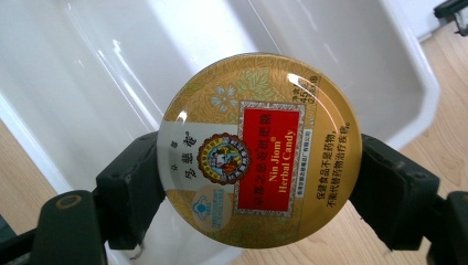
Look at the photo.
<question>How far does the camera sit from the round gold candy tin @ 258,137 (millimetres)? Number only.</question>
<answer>79</answer>
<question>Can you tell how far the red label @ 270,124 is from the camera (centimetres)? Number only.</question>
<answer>7.8</answer>
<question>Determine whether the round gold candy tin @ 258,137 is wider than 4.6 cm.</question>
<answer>Yes</answer>
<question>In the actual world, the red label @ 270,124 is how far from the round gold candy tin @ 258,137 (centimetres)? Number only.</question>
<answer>0.6</answer>
